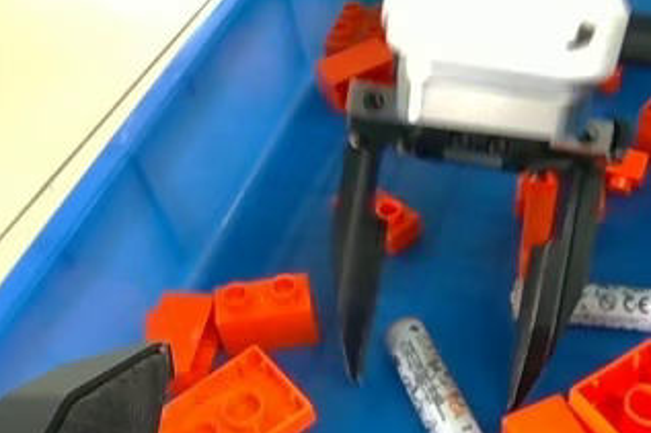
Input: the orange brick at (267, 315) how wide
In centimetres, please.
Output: approx. 2.1 cm
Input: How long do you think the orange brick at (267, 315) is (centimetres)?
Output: approx. 3.0 cm
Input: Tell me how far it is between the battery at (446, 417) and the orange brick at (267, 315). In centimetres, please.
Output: approx. 6.4 cm
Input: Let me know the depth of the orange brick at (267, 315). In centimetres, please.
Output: approx. 24.8 cm
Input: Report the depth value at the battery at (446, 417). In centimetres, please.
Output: approx. 22.6 cm
